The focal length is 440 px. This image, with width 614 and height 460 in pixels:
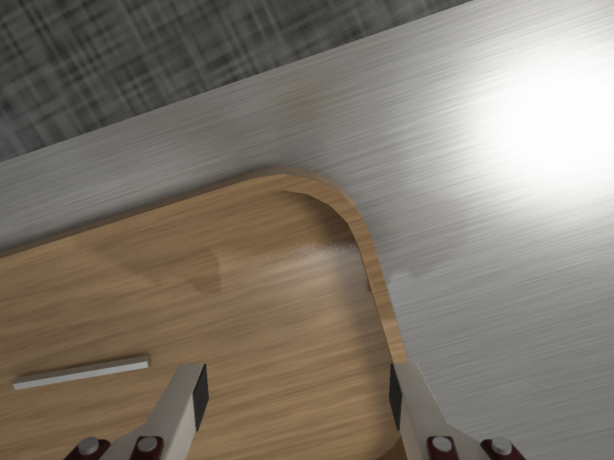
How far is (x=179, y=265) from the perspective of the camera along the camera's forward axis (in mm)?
205

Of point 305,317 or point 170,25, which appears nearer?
point 170,25

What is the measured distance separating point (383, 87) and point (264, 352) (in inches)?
5.33

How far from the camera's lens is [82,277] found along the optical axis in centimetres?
20.6

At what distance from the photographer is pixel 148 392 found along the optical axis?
0.732ft

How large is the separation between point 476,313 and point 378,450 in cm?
9.0

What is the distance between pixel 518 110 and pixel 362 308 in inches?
4.41

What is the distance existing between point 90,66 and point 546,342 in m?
0.247

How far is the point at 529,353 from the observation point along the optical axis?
22.2cm

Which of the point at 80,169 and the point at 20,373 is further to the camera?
the point at 20,373

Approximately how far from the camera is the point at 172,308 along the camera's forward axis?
211 mm

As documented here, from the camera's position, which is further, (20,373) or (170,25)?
(20,373)

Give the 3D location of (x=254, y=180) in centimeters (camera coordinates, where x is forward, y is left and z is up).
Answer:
(17.4, 2.1, 2.0)

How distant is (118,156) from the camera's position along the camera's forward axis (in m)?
0.194

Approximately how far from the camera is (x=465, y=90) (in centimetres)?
18.8

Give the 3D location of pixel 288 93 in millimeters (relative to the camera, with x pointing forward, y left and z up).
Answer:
(187, 8, 58)

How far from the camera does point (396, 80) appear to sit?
0.611 ft
